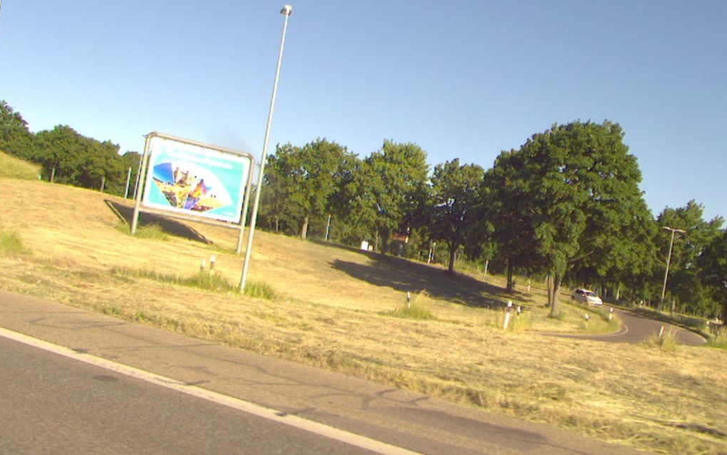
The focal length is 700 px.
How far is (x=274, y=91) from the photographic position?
21425 millimetres

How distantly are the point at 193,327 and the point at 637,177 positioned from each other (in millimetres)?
43353

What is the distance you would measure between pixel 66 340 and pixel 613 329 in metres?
42.2

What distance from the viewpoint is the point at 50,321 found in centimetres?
1003

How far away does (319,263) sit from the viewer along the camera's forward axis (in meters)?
69.7

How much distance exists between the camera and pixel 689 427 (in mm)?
8049

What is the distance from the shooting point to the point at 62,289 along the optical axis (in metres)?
14.1

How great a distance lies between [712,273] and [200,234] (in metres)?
55.3

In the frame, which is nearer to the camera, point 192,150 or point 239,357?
point 239,357

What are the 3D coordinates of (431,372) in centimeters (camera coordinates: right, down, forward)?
(95, 192, 952)

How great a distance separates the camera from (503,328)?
25209 millimetres

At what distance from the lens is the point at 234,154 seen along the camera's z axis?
189 feet

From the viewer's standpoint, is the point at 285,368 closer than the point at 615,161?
Yes

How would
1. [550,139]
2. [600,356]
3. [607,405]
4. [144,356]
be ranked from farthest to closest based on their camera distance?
1. [550,139]
2. [600,356]
3. [607,405]
4. [144,356]

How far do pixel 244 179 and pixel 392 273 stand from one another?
2193cm

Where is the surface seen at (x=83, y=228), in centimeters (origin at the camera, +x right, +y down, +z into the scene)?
(-1976, 13, 5080)

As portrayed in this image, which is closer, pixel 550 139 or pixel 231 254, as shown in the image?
pixel 550 139

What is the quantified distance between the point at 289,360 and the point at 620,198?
4087 centimetres

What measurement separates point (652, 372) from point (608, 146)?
29.5 meters

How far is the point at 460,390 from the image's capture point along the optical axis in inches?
319

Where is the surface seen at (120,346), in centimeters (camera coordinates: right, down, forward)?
(-296, 140, 866)

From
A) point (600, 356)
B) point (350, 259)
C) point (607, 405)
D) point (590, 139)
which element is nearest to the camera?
point (607, 405)

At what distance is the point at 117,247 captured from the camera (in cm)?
4746
